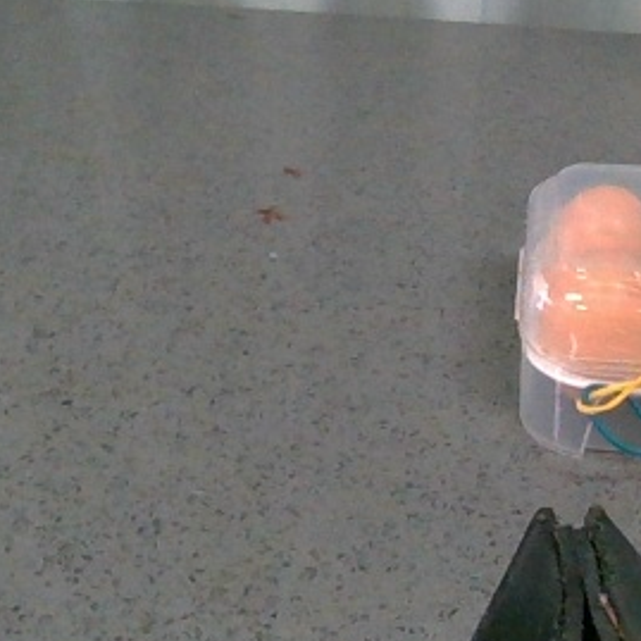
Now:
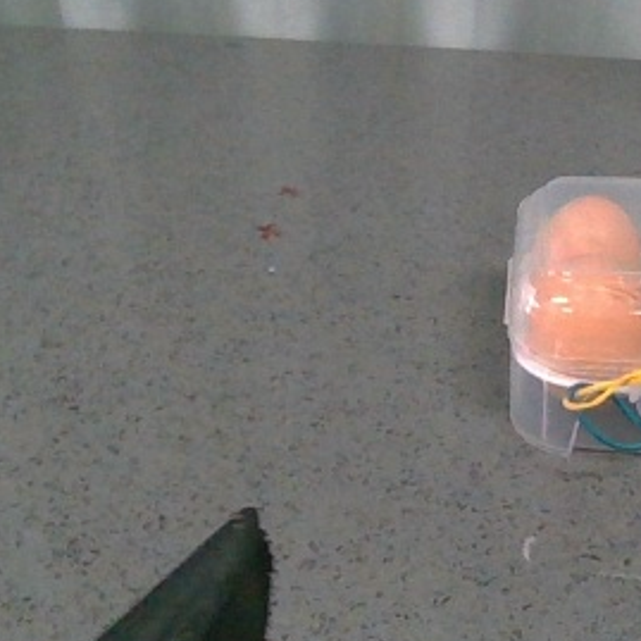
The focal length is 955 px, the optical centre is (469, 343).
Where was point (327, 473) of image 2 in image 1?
[329, 474]
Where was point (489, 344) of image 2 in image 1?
[498, 336]
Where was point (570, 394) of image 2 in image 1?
[584, 396]
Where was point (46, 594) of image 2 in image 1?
[36, 603]
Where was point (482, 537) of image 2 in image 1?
[490, 544]
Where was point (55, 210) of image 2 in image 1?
[51, 191]
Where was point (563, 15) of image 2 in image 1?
out of view
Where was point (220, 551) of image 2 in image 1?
on the gripper
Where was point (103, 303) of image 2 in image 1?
[99, 290]
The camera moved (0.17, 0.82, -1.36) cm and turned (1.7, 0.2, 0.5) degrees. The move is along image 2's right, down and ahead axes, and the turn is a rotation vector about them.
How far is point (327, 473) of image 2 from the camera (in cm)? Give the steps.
Match in image 1: (329, 474)
Lens distortion: small
With the camera's turn undone = (329, 474) rotated by (-1.7, -0.2, -0.5) degrees = (326, 504)
Shift in y = 504 - 473 = 31 px
Pixels from centre = 504 - 343 = 161 px
Depth = (focal length * move down - pixels from centre * move ahead) / shift = (955 * 0.82 - 161 * (-1.36)) / 31 = (783.1 - (-218.96)) / 31 = 1002.06 / 31 = 32.3 cm
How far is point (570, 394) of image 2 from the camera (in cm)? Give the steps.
Match in image 1: (584, 396)
Lens distortion: small
With the camera's turn undone = (584, 396) rotated by (-1.7, -0.2, -0.5) degrees = (581, 423)
Shift in y = 423 - 394 = 29 px
Pixels from centre = 423 - 343 = 80 px
Depth = (focal length * move down - pixels from centre * move ahead) / shift = (955 * 0.82 - 80 * (-1.36)) / 29 = (783.1 - (-108.8)) / 29 = 891.9 / 29 = 30.8 cm
